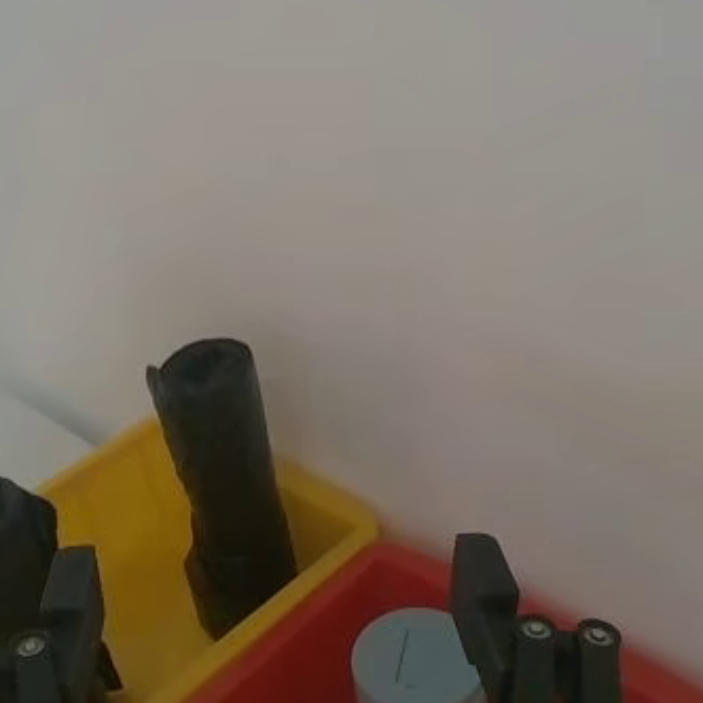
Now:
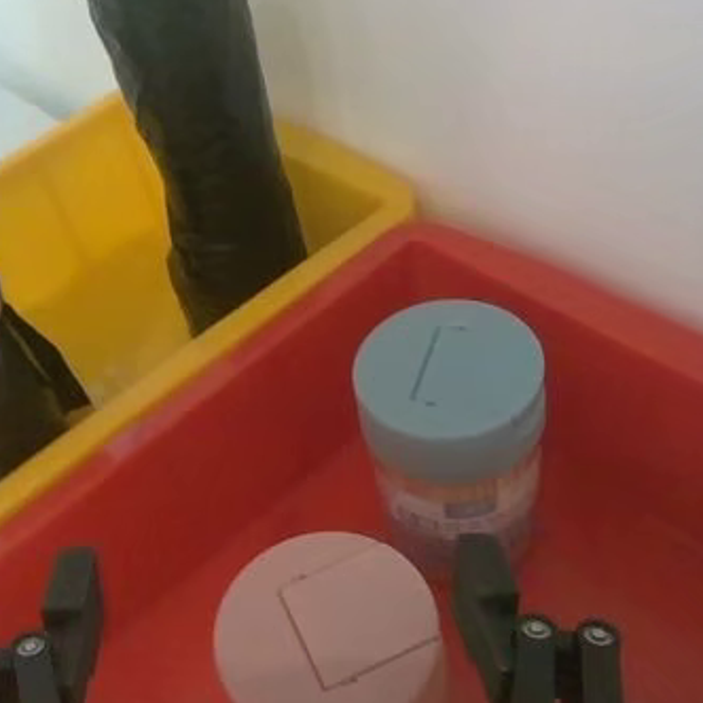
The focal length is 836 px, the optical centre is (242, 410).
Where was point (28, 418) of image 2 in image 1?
[89, 698]
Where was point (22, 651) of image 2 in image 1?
on the gripper
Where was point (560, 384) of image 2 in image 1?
hidden
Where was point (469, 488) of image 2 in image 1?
out of view
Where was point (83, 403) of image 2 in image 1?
[117, 686]
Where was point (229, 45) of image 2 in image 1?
[251, 428]
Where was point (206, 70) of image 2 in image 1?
[235, 444]
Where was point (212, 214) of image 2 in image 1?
[231, 537]
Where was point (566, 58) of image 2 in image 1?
[479, 448]
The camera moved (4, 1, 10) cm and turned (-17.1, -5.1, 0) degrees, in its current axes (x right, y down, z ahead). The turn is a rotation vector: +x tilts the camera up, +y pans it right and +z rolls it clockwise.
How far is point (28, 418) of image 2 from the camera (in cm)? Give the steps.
In image 1: (89, 698)
Lens distortion: small
Corrected for the turn = (89, 698) rotated by (17.1, 5.1, 0) degrees = (171, 436)
Shift in x = 171 - 28 = 143 px
Pixels from centre = 171 - 242 = -71 px
Depth = (focal length * move right - pixels from centre * move ahead) / shift = (836 * 4 - (-71) * 10) / 143 = (3344 - (-710)) / 143 = 4054 / 143 = 28.3 cm
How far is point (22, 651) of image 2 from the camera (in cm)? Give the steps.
In image 1: it moves with the camera, so can't triangulate
Depth ≈ 14.8 cm
